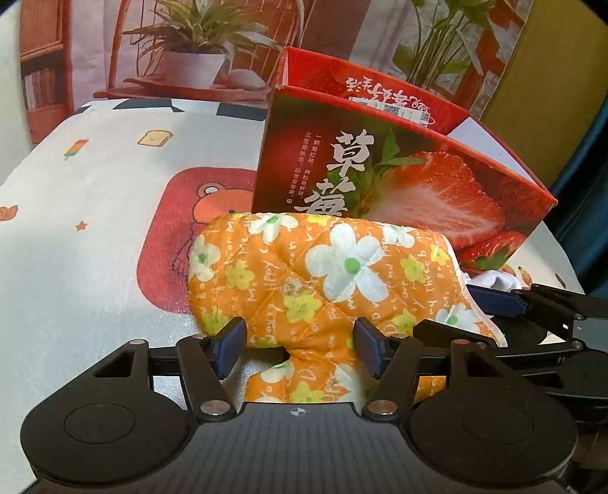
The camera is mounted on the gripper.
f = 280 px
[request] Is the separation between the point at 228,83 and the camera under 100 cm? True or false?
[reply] True
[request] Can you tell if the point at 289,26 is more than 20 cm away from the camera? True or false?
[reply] True
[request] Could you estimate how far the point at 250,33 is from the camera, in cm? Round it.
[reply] It's 44 cm away.
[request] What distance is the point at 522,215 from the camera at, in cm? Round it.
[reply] Somewhere near 22 cm.
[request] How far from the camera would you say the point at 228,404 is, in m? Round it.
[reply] About 0.06 m from the camera.
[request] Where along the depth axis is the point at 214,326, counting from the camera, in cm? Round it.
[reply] The point at 214,326 sits about 14 cm away.
